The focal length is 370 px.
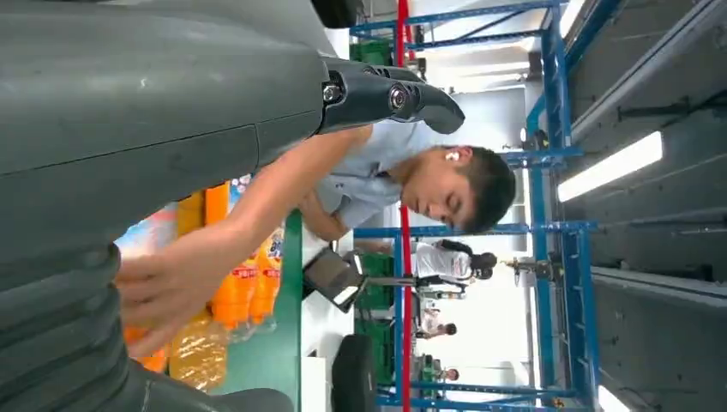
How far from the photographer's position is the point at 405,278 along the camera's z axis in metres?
1.966

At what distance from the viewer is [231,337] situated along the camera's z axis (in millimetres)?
542

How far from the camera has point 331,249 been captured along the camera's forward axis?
1037 mm

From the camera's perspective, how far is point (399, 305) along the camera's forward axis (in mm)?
2047
